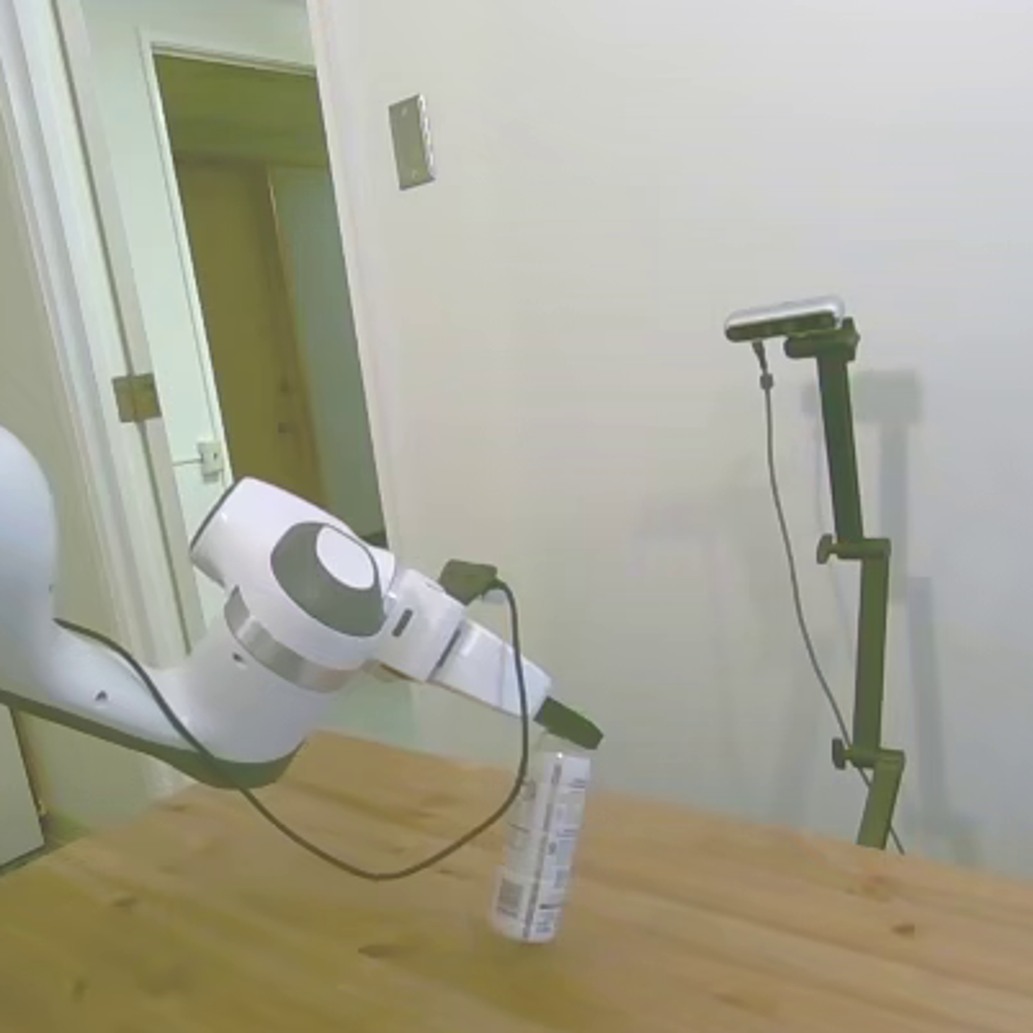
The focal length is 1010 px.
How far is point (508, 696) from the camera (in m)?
0.703
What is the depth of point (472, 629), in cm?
70.0
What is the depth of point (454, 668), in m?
0.697
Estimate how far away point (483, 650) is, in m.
0.698
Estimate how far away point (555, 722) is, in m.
0.799
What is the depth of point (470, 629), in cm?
70.1
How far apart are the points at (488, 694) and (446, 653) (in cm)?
4.0
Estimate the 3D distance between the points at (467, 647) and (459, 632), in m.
0.013
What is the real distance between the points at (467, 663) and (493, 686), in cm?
2.4
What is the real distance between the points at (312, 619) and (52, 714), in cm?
15.9
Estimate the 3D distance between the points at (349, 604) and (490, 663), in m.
0.122
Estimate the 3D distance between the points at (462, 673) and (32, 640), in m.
0.280
